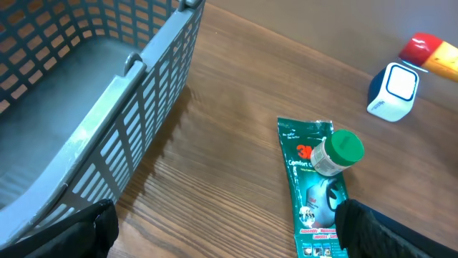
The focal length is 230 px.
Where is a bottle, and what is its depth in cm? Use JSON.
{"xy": [428, 53], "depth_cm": 43.7}
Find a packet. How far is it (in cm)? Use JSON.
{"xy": [318, 190], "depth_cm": 45.1}
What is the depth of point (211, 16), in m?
0.666
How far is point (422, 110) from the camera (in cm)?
66.3
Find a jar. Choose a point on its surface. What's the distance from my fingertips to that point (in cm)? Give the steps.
Where the fingertips would meet: pixel (227, 211), depth ≈ 9.5 cm
Jar: pixel (339, 151), depth ≈ 41.5 cm
Ahead = object depth - fingertip depth = 41.5 - 9.5 = 32.0 cm
Right of the fingertips ≈ 19.7 cm
Down from the fingertips ≈ 0.6 cm
Distance = √(ahead² + right² + down²) = √(32.0² + 19.7² + 0.6²) = 37.6 cm
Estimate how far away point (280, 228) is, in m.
0.416
